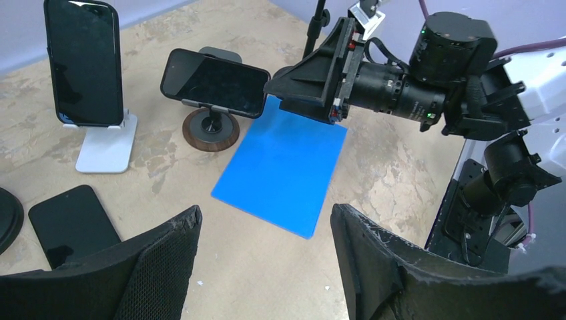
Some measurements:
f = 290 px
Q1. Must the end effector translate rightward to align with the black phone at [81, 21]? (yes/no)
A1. No.

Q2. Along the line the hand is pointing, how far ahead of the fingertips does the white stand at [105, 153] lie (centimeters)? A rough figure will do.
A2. 21 centimeters.

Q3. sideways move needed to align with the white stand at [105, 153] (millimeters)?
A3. Left by 256 millimeters.

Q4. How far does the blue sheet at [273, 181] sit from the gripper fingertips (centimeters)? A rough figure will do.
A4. 31 centimeters.

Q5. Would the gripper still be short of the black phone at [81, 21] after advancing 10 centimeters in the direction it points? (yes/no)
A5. Yes.

